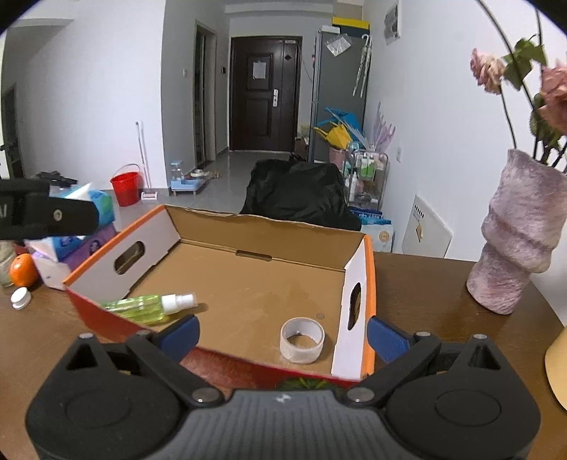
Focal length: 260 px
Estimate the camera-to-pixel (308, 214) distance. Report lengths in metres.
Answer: 1.38 m
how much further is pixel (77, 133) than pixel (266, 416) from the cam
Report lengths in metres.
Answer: 2.05 m
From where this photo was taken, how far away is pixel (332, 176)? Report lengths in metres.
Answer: 1.34 m
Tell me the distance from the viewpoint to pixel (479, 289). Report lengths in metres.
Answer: 0.33 m
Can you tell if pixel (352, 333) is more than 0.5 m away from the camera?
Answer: no
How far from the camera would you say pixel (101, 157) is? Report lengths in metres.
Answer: 2.29 m
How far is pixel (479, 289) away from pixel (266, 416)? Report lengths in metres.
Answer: 0.42 m
